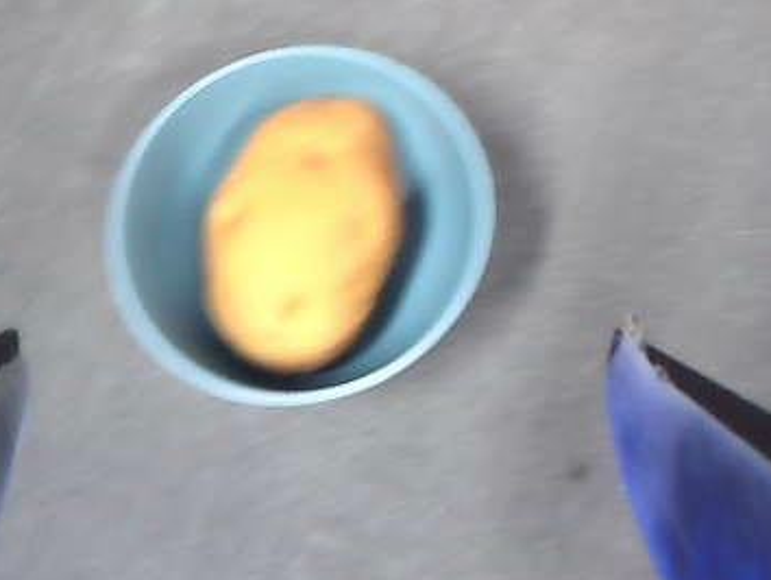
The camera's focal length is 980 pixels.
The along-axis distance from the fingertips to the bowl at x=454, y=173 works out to 19 centimeters.
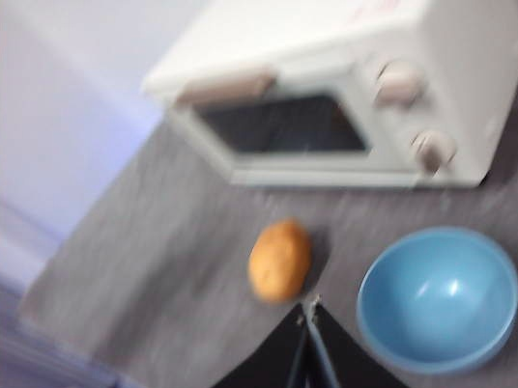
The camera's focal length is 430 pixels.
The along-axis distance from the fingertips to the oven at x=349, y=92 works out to 28 centimeters.
